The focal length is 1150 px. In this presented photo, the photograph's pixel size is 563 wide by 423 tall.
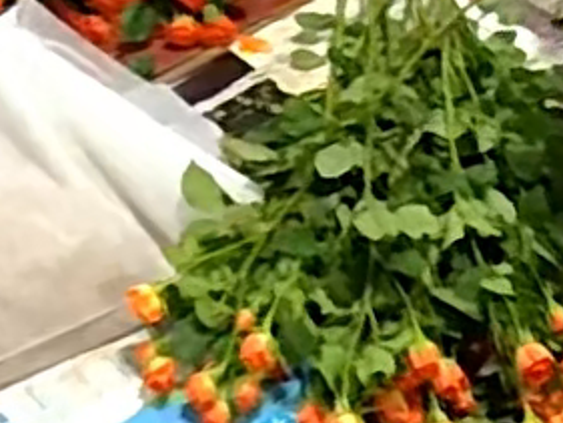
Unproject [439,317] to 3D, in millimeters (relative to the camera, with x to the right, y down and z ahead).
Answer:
(105, 70, 756)

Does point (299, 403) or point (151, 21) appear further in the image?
point (151, 21)

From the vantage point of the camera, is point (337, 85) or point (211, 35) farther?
point (211, 35)

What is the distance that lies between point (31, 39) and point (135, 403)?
0.318 m

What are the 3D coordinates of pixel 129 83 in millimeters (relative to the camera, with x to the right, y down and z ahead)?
(-131, -110, 991)

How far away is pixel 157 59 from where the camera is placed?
107.9 centimetres

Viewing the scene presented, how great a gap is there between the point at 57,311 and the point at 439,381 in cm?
26.6

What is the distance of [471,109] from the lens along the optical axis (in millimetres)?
920

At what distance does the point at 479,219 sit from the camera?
2.647 feet

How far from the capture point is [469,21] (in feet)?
3.518

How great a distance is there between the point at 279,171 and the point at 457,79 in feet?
0.609

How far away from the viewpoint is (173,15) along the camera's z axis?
3.529ft

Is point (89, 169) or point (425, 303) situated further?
point (89, 169)

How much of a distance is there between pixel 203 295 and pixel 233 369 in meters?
0.054

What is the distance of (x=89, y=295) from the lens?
0.808 metres

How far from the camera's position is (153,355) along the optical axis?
77.7cm

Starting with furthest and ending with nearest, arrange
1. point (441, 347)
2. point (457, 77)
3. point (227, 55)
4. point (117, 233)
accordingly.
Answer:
point (227, 55), point (457, 77), point (117, 233), point (441, 347)

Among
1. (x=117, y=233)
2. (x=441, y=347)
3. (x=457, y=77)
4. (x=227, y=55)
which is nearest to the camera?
(x=441, y=347)

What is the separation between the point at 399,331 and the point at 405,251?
6.2cm

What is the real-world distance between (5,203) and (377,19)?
41.4cm

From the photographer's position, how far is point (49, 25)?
100.2cm

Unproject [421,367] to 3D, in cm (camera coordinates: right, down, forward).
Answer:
(8.7, 9.7, 71.3)

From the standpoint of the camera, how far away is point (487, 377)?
2.466 ft
